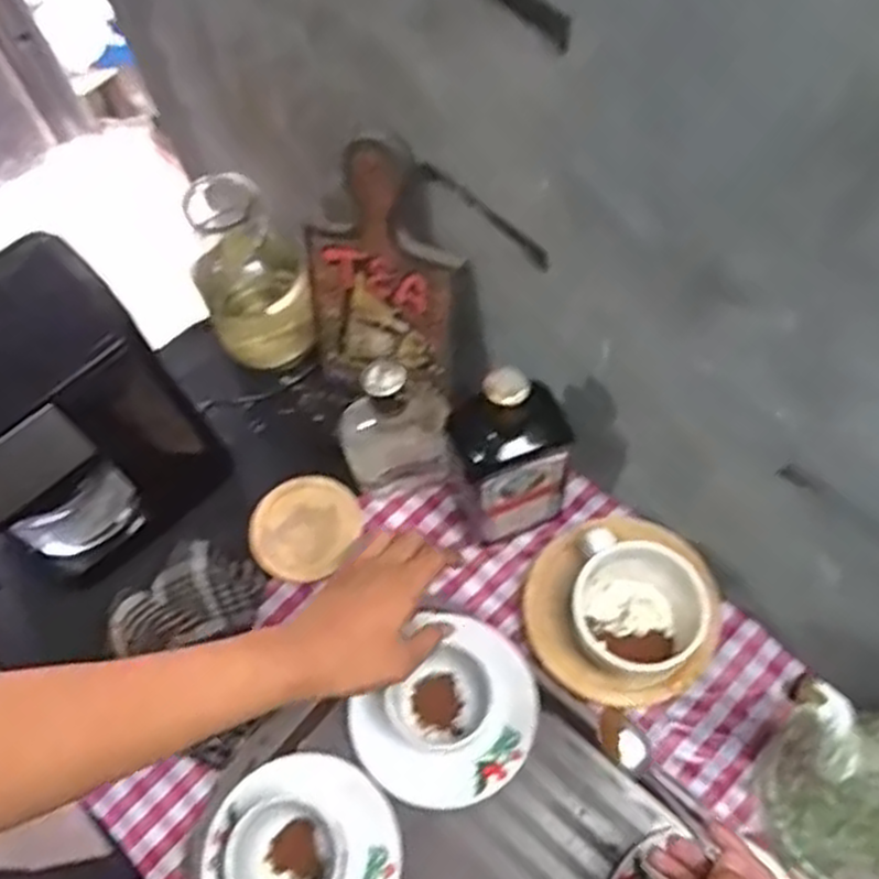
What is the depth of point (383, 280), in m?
0.716
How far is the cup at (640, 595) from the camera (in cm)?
67.1
